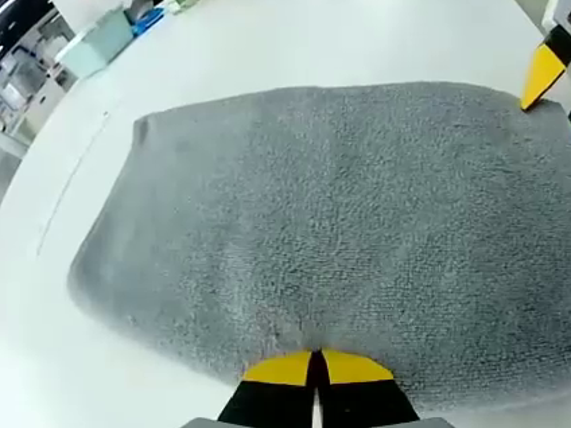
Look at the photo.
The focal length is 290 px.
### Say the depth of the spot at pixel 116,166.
~10.6 in.

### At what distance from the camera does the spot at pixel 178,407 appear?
~5.1 in.

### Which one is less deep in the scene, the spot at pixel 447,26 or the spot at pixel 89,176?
The spot at pixel 447,26.

